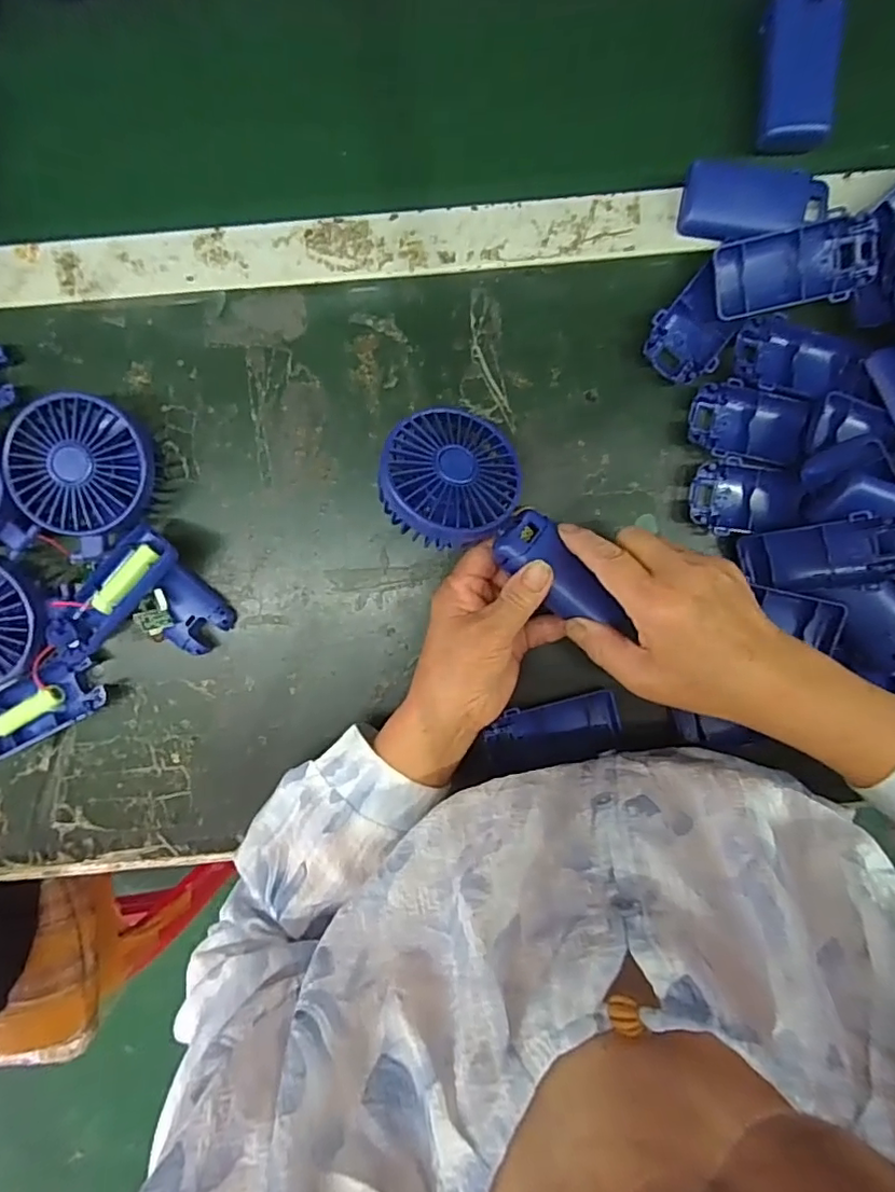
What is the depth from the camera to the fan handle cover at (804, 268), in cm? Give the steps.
Opposite edges: (713, 281), (878, 251)
Actual span parallel to the image plane ≈ 10.7 cm
Span in the image = √((878 − 713)² + (281 − 251)²) = 168 px
Focal length ≈ 600 px
Distance = focal length × actual span ÷ span in the image = 600 × 10.7 ÷ 168 = 38.2 cm
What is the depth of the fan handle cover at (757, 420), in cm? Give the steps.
Opposite edges: (688, 413), (806, 436)
Actual span parallel to the image plane ≈ 8.2 cm
Span in the image = √((806 − 688)² + (436 − 413)²) = 120 px
Distance = focal length × actual span ÷ span in the image = 600 × 8.2 ÷ 120 = 41.0 cm
